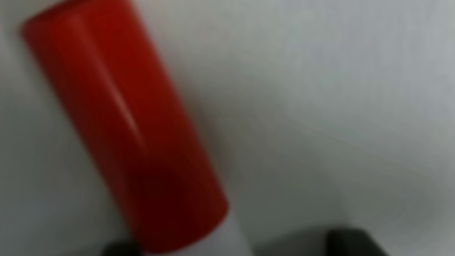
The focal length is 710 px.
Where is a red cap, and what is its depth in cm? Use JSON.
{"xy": [93, 51], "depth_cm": 9.6}
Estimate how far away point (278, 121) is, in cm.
11.3
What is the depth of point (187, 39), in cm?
10.9
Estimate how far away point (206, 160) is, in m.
0.108
